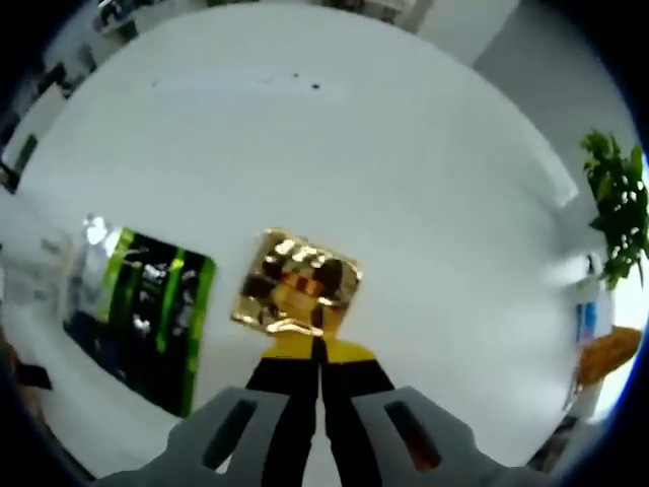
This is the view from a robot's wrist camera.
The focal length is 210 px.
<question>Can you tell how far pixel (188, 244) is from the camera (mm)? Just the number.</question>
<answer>128</answer>
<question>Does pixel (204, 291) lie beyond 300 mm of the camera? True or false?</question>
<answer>False.</answer>
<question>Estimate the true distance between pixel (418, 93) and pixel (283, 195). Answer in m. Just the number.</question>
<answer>0.269</answer>
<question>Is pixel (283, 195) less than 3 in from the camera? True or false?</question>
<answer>False.</answer>
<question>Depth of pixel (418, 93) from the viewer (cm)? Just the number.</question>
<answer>24.0</answer>
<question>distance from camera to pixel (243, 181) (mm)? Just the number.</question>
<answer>148</answer>
